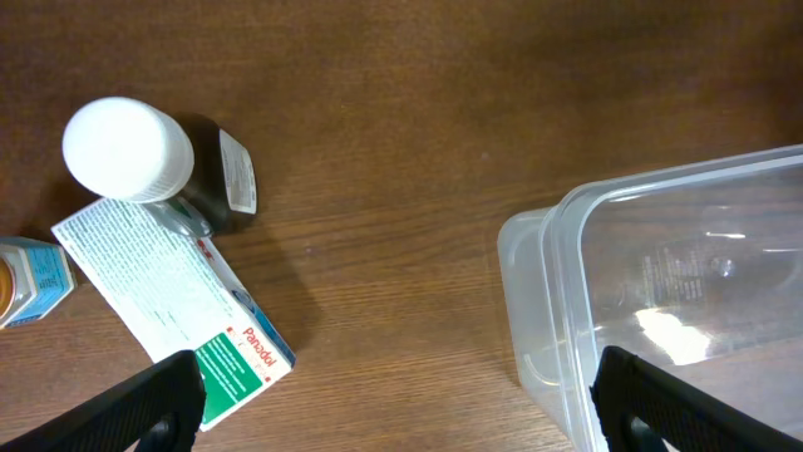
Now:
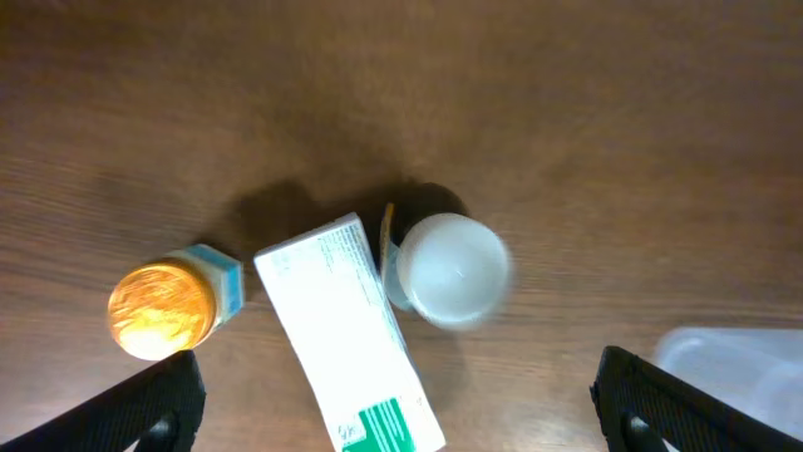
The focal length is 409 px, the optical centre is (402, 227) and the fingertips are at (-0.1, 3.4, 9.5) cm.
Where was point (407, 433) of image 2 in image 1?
[245, 365]
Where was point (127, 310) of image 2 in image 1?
out of view
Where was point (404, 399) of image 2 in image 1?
[233, 332]
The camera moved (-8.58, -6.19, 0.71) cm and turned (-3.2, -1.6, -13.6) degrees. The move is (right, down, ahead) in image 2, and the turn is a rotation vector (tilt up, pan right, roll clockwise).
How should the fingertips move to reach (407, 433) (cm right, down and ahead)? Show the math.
In image 1: (245, 365)
Lens distortion: small
With the camera's turn undone = (245, 365) rotated by (3.2, 1.6, 13.6) degrees = (235, 301)
Disparity in x = 235 − 407 = -172 px
Pixels from centre = 235 − 402 = -167 px
Depth = (focal length × move right − pixels from centre × move ahead) / disparity = (409 × (-8.58) − (-167) × 0.71) / (-172) = (-3509.22 − (-118.57)) / (-172) = -3390.65 / (-172) = 19.7 cm
Right of the camera = (x − centre x) × depth / focal length = (407 − 402) × 19.7 / 409 = 0.2 cm
Down from the camera = (y − centre y) × depth / focal length = (433 − 227) × 19.7 / 409 = 9.9 cm
From the fingertips = (right, down, depth) − fingertips = (0.2, 9.9, 19.7) − (-0.1, 3.4, 9.5) = (0.3, 6.5, 10.2) cm
Between the fingers? no
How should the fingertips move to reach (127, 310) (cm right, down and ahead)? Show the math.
In image 1: out of view, so can't triangulate
Depth by eye ≈ 15.8 cm
Right of the camera ≈ -10.8 cm
Down from the camera ≈ 3.3 cm
From the fingertips = (right, down, depth) − fingertips = (-10.8, 3.3, 15.8) − (-0.1, 3.4, 9.5) = (-10.7, -0.1, 6.3) cm
Between the fingers? no
